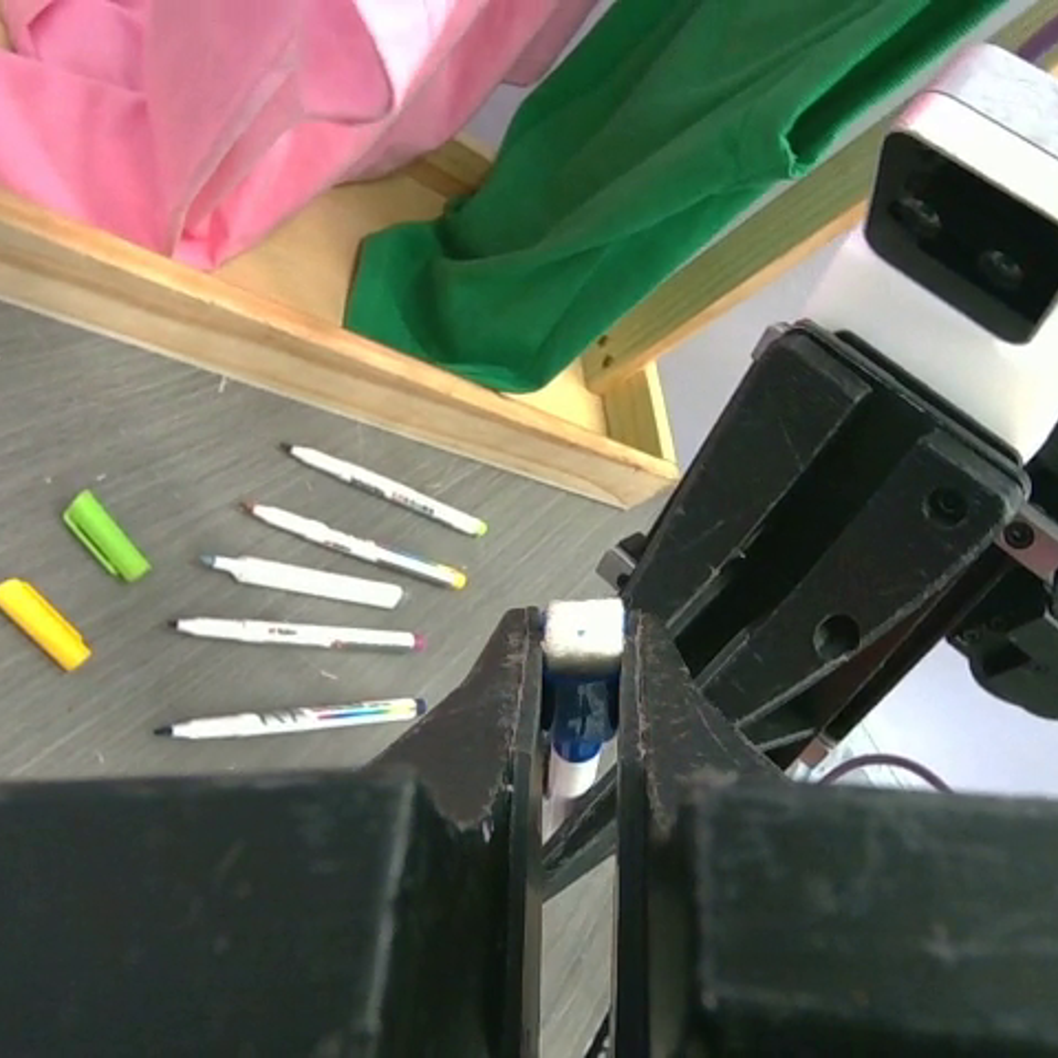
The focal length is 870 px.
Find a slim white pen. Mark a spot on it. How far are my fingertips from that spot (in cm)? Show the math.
Where the fingertips would meet: pixel (574, 631), depth ≈ 14.9 cm
Slim white pen: pixel (250, 571), depth ≈ 40.8 cm
Ahead = object depth − fingertip depth = 40.8 − 14.9 = 25.9 cm
Right of the fingertips ≈ -15.7 cm
Down from the fingertips ≈ 0.2 cm
Distance = √(ahead² + right² + down²) = √(25.9² + (-15.7)² + 0.2²) = 30.3 cm
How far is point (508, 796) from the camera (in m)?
0.08
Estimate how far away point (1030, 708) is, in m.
0.28
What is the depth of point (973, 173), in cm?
14.7
